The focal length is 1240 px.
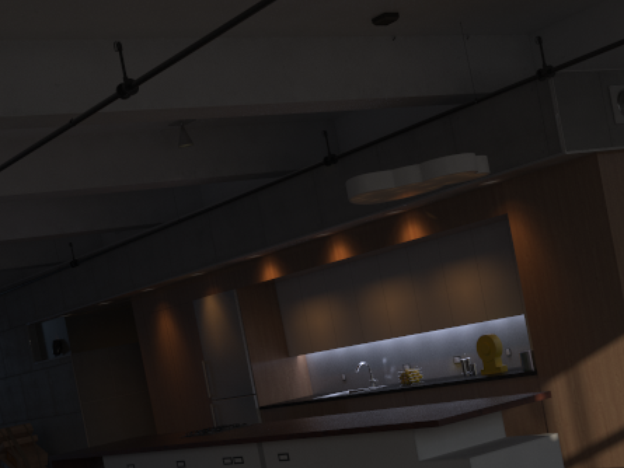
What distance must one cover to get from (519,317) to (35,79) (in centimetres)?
554

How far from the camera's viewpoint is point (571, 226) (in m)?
10.3

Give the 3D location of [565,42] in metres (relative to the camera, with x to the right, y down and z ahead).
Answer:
(2.18, -1.63, 10.93)

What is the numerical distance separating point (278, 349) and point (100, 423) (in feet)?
12.4

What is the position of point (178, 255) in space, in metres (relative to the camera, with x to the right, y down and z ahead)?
(-1.54, 0.26, 14.42)

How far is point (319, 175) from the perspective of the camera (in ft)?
39.9

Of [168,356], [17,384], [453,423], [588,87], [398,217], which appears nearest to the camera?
[453,423]

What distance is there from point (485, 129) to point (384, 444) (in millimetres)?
2809

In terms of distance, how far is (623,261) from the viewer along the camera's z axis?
10.0 metres

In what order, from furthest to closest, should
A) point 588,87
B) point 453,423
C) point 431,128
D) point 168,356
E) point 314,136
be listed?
point 168,356, point 314,136, point 431,128, point 588,87, point 453,423

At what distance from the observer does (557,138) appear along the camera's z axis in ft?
31.9

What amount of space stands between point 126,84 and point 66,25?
109cm

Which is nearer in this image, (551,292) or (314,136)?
(551,292)

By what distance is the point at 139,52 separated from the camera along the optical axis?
889cm

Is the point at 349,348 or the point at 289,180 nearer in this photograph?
the point at 289,180

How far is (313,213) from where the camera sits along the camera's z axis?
12.3 metres

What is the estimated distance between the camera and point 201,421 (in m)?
15.4

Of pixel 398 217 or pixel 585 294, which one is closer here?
pixel 585 294

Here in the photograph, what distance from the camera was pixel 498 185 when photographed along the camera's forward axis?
10.9 m

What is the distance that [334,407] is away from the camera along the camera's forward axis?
1315 cm

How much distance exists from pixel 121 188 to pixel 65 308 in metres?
5.32

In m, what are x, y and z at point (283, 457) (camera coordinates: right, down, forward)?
(-0.23, 1.87, 10.26)

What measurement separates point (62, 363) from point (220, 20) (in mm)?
9470
